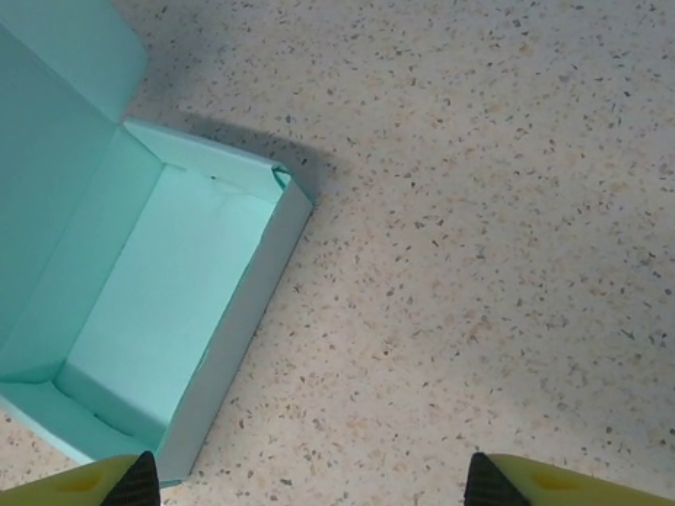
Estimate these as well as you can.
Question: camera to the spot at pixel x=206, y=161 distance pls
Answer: 285 millimeters

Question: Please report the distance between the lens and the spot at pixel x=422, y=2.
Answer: 310 millimeters

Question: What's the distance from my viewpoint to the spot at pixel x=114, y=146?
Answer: 282 millimeters

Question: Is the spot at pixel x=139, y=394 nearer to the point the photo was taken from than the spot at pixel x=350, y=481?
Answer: no

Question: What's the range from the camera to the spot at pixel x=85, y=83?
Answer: 252 millimeters

